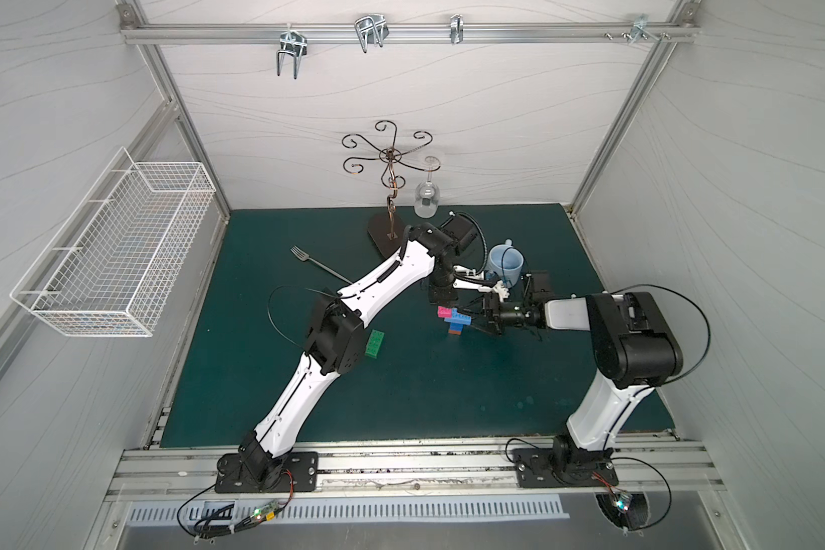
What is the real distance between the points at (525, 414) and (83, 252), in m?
0.946
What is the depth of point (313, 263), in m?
1.111
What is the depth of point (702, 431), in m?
0.793
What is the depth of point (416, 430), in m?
0.807
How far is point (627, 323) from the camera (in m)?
0.577
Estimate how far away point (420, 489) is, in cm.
73.3
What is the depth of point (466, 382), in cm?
87.2
